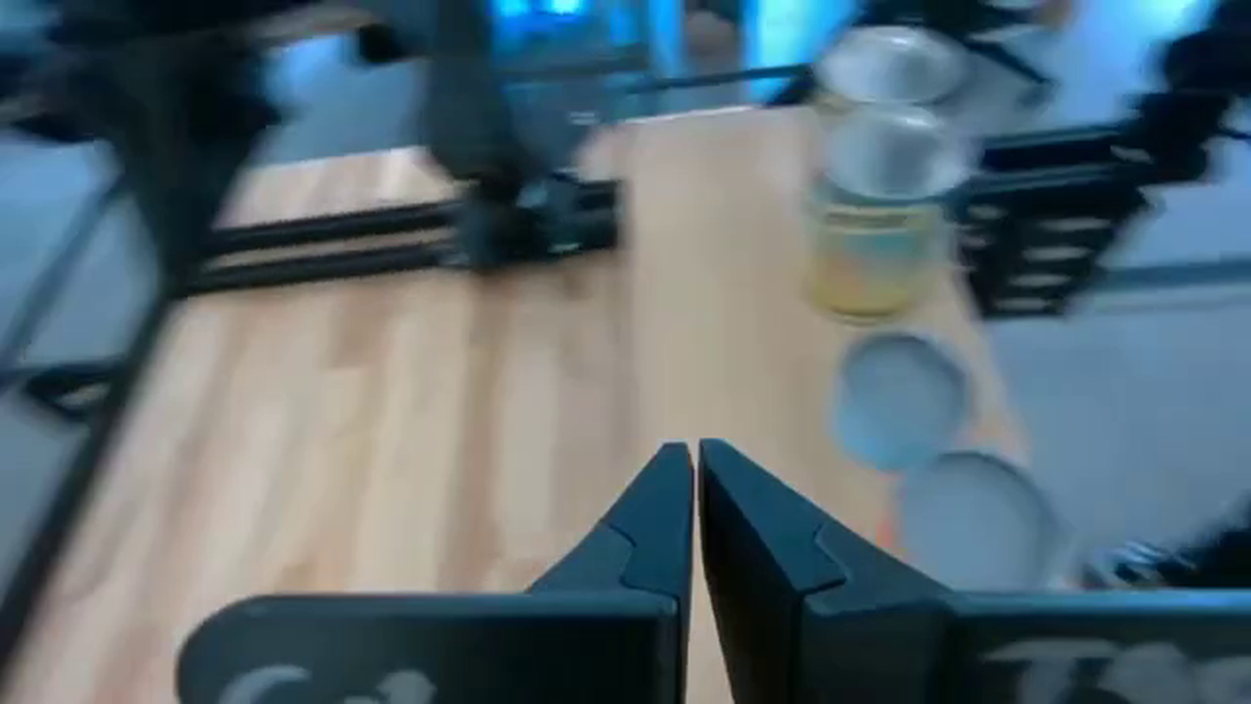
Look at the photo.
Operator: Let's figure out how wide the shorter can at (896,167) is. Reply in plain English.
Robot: The true width of the shorter can at (896,167) is 6.8 centimetres.
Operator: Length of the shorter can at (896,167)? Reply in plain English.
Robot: From one end to the other, the shorter can at (896,167) is roughly 11.0 centimetres.
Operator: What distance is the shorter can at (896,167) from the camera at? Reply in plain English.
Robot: The range from the camera to the shorter can at (896,167) is 28.6 centimetres.
